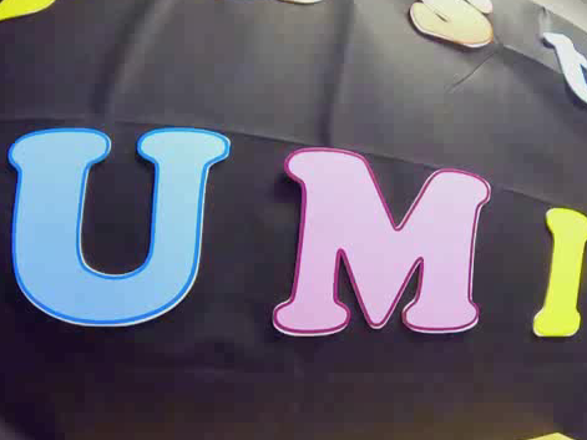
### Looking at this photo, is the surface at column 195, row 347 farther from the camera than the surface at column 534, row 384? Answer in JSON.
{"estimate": false}

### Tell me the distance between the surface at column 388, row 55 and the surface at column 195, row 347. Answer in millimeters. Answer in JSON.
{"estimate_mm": 589}

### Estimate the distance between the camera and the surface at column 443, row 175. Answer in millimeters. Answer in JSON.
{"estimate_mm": 591}

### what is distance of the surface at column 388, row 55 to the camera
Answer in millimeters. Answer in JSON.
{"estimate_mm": 616}

